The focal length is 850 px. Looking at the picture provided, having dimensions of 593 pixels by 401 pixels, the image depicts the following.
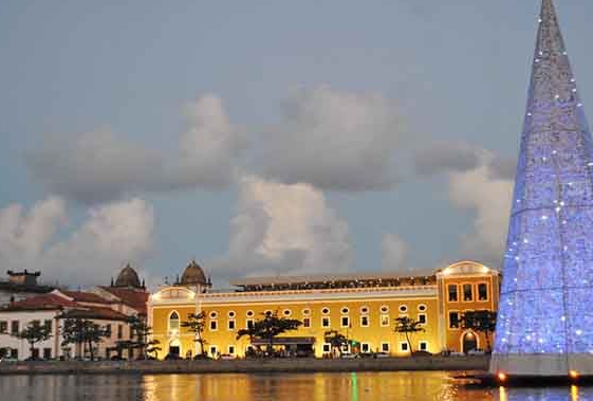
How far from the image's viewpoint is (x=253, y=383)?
5313cm

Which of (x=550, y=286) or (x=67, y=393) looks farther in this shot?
(x=67, y=393)

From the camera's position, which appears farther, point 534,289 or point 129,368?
point 129,368

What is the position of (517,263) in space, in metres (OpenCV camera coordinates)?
(9.48, 2.72, 36.38)

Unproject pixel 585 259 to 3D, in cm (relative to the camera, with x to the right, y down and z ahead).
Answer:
(1195, 245, 3502)

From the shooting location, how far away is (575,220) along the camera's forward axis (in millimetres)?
35378

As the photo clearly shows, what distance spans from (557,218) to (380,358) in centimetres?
4196

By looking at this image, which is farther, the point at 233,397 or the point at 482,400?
the point at 233,397

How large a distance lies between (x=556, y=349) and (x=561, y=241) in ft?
14.7

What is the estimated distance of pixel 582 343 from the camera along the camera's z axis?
34.6 meters

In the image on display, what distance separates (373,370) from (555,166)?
3845cm

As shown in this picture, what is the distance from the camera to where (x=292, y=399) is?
36.4 metres

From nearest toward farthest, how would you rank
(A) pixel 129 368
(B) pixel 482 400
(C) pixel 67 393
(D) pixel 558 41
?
(B) pixel 482 400 → (D) pixel 558 41 → (C) pixel 67 393 → (A) pixel 129 368

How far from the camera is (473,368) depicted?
69.4m

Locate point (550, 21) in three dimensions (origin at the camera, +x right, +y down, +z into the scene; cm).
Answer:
(1136, -800, 3795)

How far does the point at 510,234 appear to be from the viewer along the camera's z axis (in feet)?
123

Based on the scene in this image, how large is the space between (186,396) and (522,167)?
1882 centimetres

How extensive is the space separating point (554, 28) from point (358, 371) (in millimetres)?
40065

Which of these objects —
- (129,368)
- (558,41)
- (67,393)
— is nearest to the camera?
(558,41)

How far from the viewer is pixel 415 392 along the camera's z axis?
39.4 meters

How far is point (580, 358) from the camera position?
34487mm

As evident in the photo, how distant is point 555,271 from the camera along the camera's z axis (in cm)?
3518

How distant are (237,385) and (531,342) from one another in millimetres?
20953
